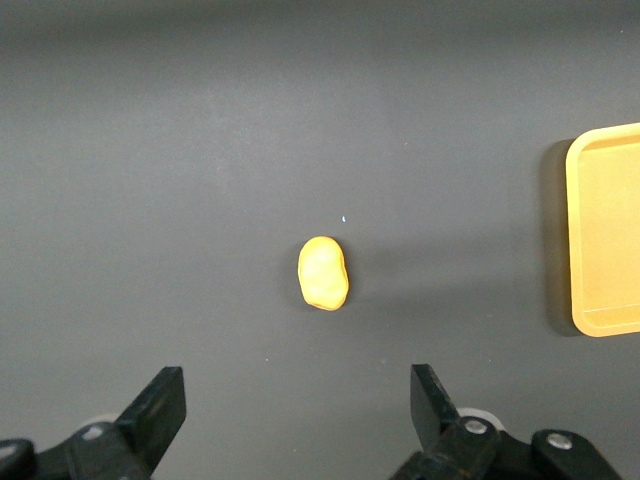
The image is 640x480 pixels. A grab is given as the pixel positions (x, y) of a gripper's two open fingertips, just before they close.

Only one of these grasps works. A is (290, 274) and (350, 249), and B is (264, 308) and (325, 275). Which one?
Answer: A

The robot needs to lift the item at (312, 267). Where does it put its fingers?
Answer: [[292, 273], [353, 269]]

